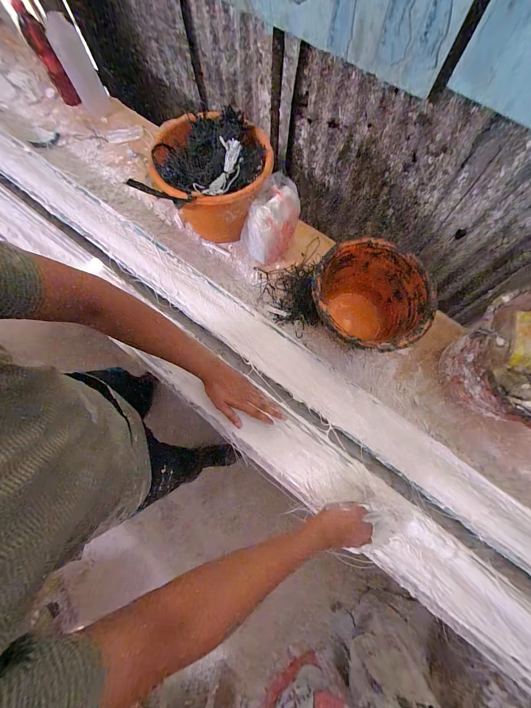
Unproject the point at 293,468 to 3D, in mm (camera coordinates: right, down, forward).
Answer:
(61, 245, 588)

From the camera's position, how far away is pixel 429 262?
1156mm

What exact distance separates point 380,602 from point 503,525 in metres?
0.89

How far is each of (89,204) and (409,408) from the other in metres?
1.01

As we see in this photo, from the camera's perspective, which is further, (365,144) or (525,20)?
(365,144)

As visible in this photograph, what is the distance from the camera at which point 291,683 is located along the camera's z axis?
1010mm

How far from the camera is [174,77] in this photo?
1.37 metres

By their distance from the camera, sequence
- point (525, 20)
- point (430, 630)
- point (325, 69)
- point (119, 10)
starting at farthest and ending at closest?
point (119, 10)
point (430, 630)
point (325, 69)
point (525, 20)

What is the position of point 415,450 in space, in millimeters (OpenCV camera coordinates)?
(330, 212, 599)

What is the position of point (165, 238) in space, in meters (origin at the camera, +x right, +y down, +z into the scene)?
(-0.270, -0.315, 0.758)

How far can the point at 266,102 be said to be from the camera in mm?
1077

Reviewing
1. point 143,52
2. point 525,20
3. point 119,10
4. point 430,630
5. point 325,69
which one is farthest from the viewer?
point 143,52

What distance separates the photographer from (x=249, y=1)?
881 mm

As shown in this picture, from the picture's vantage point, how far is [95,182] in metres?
0.83

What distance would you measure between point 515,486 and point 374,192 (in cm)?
108.2

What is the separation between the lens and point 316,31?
820mm

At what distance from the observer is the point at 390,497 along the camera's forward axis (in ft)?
1.88

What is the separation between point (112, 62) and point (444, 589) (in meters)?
2.42

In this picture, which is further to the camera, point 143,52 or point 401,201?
point 143,52

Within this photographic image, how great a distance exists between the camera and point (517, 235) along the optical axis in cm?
90.9

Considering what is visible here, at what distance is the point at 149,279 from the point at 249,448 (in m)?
0.48

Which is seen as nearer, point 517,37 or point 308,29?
point 517,37

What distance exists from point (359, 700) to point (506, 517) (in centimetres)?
87.9
